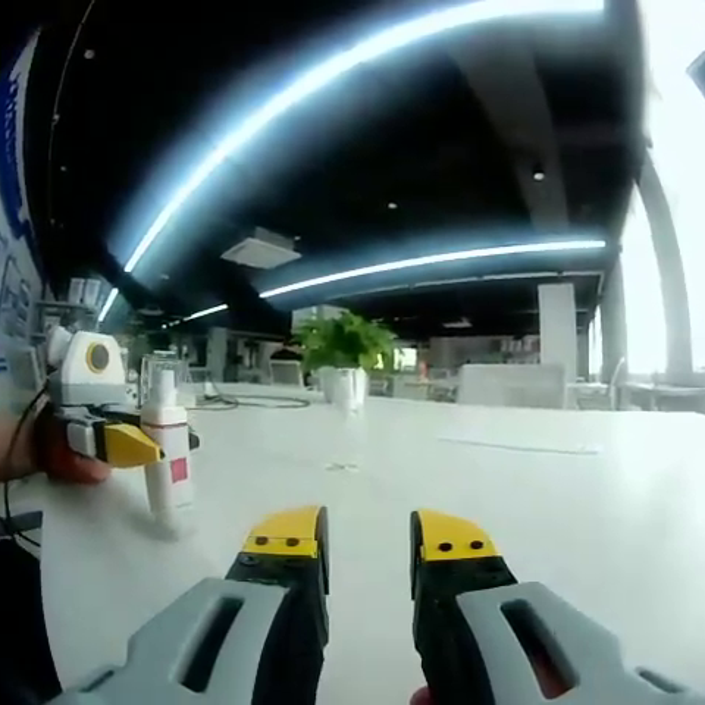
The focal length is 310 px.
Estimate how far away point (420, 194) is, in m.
2.874
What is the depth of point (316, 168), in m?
2.474
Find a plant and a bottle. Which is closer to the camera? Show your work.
Plant: at (347, 341), depth: about 97.9 cm
Bottle: at (171, 492), depth: about 15.4 cm
Comparison: 15.4 < 97.9
Closer: bottle
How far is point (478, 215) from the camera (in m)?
3.118
